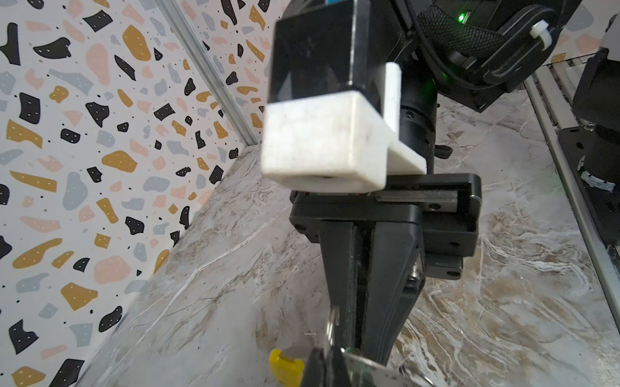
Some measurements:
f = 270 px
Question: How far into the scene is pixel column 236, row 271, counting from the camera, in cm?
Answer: 48.6 cm or so.

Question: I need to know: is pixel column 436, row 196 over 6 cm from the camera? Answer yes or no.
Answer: Yes

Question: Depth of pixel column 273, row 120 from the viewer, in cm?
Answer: Pixel column 273, row 120 sits about 8.1 cm away.

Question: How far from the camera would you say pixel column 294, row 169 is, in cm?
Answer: It's about 7.8 cm away.

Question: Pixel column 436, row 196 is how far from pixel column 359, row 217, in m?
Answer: Close to 0.039 m.

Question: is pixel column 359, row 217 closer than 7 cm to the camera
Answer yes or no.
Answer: No

